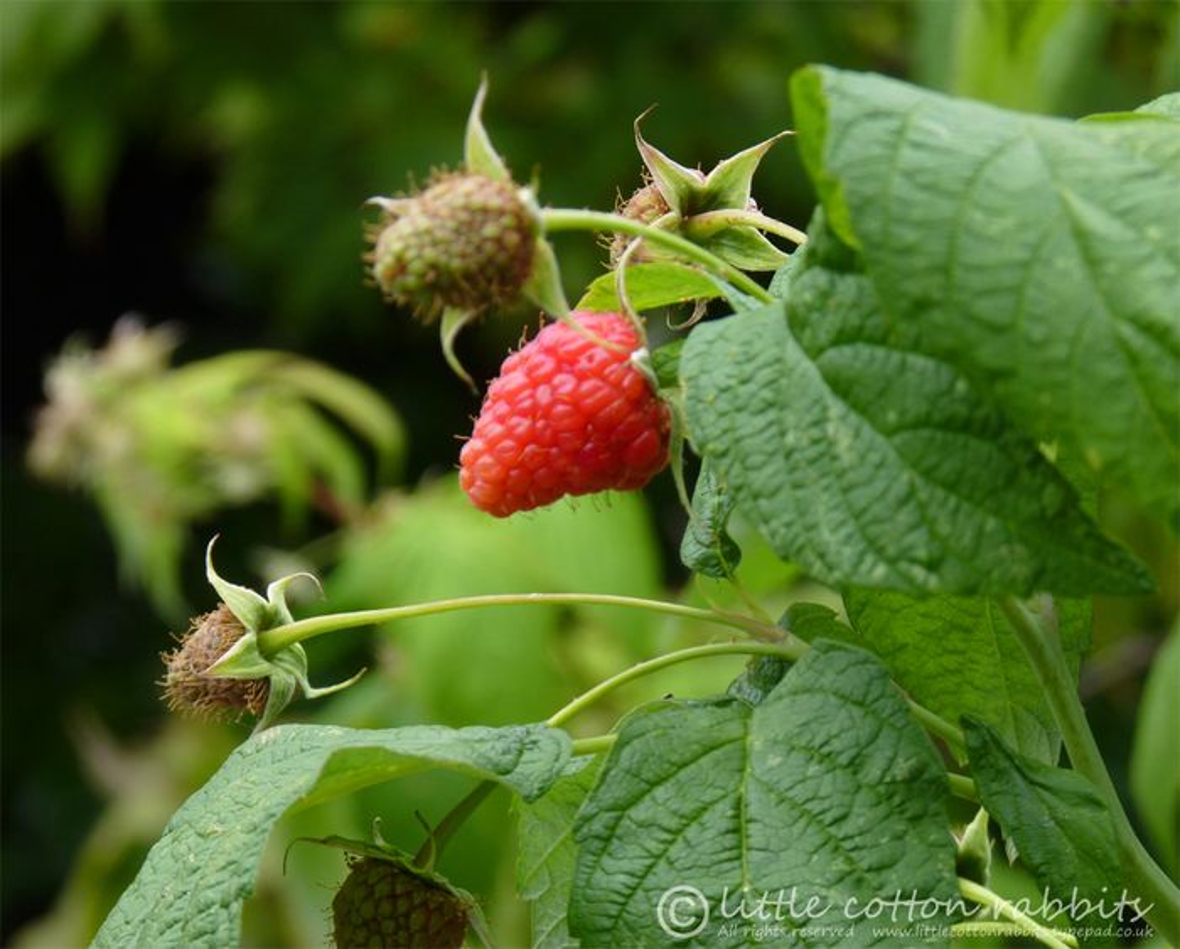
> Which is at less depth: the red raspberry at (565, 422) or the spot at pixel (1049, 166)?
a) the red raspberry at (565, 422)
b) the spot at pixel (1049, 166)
b)
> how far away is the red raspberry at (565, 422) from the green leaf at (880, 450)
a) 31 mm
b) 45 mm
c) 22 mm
b)
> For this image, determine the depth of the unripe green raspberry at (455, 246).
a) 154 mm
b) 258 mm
b)
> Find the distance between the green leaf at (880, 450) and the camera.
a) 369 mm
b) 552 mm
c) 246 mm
c)
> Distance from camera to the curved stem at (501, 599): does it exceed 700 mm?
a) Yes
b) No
b)
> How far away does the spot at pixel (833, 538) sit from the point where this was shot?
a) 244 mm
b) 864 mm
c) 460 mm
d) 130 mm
a)
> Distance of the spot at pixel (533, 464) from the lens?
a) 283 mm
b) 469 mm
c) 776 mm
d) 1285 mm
a)
